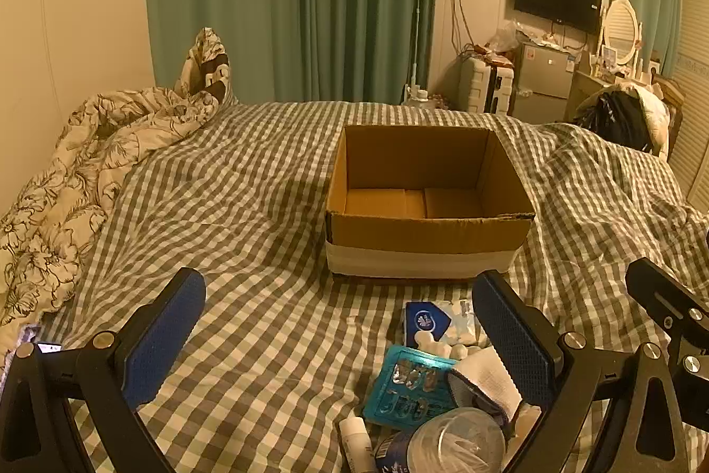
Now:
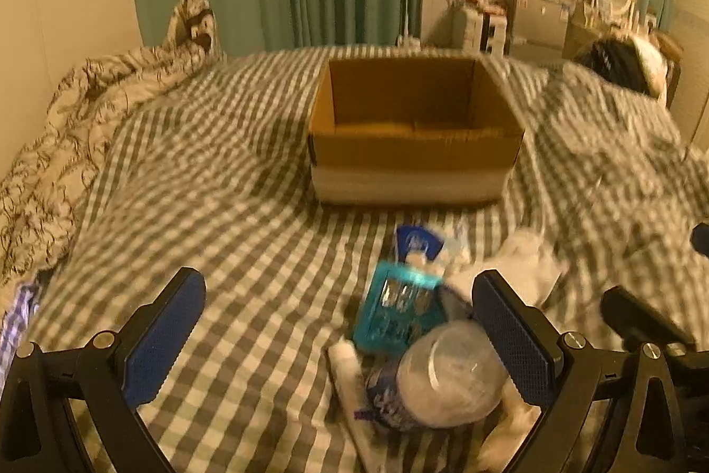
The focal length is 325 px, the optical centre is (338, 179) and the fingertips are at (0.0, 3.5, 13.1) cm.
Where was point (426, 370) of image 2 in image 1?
[433, 447]
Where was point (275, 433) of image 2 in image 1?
out of view
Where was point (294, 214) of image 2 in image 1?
[307, 285]
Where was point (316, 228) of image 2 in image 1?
[326, 299]
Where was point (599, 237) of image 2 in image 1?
[599, 314]
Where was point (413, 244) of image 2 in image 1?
[422, 322]
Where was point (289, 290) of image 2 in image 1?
[303, 367]
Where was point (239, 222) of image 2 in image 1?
[254, 295]
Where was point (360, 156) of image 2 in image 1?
[376, 237]
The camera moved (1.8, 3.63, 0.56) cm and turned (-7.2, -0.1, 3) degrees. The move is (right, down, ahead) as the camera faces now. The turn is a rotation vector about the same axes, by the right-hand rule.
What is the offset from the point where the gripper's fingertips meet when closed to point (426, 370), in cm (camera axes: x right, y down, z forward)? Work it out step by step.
Match in image 1: (433, 447)
Lens distortion: too large to triangulate
Depth by eye: about 14.6 cm
Right of the camera: about 4.7 cm
Down from the camera: about 10.2 cm
Offset = (right, down, depth) - fingertips = (4.7, 10.2, 14.6) - (0.0, 3.5, 13.1) = (4.7, 6.7, 1.5) cm
Would the fingertips close on that exact spot? no
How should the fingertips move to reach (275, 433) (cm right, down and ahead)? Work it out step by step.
Match in image 1: out of view, so can't triangulate
Depth by eye: about 13.3 cm
Right of the camera: about -3.4 cm
Down from the camera: about 13.7 cm
Offset = (right, down, depth) - fingertips = (-3.4, 13.7, 13.3) - (0.0, 3.5, 13.1) = (-3.4, 10.2, 0.2) cm
Would the fingertips close on that exact spot? no
